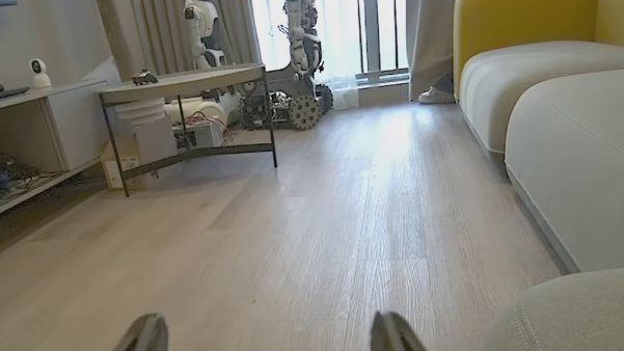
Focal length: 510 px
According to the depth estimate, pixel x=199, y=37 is 3.45 metres from the camera.
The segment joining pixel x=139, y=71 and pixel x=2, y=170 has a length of 1.33 metres.
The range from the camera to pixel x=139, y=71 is 3.19 metres.
